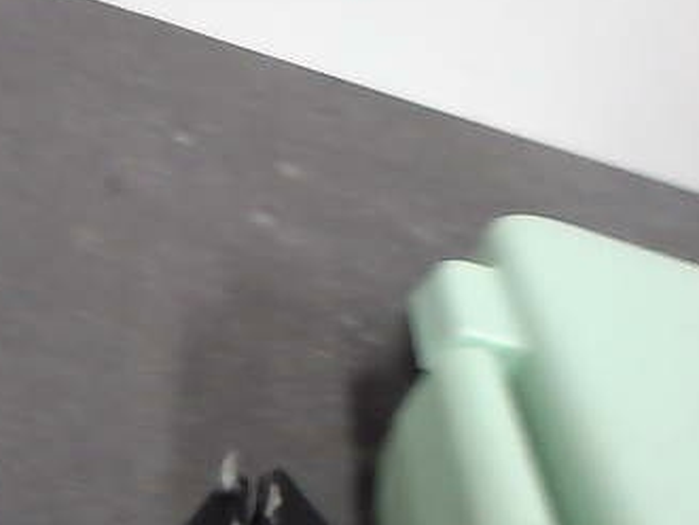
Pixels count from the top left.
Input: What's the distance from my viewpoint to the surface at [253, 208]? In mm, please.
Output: 486 mm
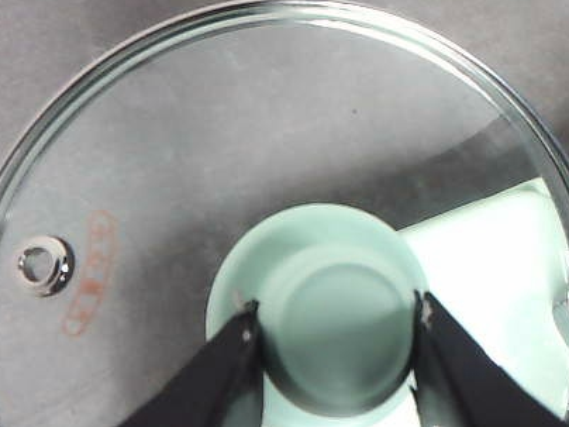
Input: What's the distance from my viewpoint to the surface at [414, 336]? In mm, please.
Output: 115 mm
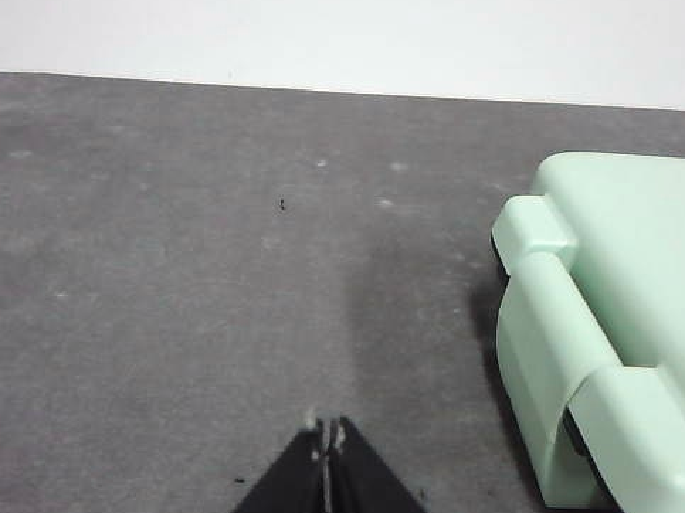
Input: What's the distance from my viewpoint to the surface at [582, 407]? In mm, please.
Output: 206 mm
